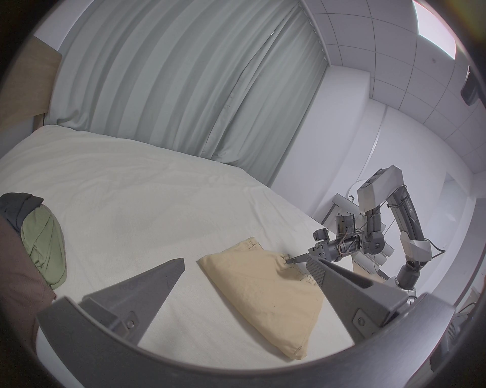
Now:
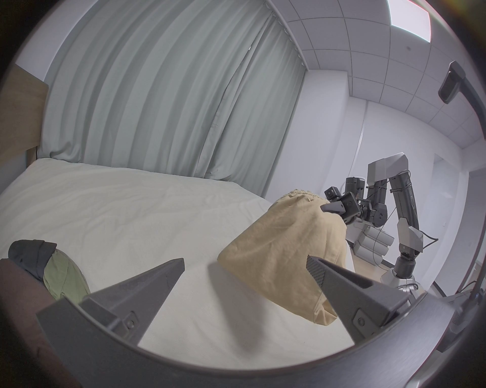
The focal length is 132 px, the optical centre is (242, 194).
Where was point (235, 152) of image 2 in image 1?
[245, 137]
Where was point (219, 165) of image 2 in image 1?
[228, 148]
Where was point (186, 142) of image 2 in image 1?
[196, 120]
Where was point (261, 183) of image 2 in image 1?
[268, 173]
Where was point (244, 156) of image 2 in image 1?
[254, 143]
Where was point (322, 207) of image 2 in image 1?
moved
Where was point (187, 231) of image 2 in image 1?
[183, 204]
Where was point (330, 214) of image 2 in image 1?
moved
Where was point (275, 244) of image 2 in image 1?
moved
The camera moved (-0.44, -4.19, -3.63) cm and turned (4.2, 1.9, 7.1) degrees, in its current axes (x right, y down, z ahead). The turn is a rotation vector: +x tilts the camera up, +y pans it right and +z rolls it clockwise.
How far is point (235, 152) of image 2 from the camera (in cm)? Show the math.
Same point in image 1: (245, 137)
Lens distortion: small
Corrected for the turn = (245, 137) rotated by (-4.2, -1.9, -7.1) degrees = (234, 148)
Disparity in y = 148 − 152 = -4 px, too small to triangulate
Depth ≈ 150.2 cm
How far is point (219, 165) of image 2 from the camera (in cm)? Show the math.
Same point in image 1: (228, 148)
Lens distortion: small
Corrected for the turn = (228, 148) rotated by (-4.2, -1.9, -7.1) degrees = (219, 161)
Disparity in y = 161 − 165 = -4 px, too small to triangulate
Depth ≈ 144.2 cm
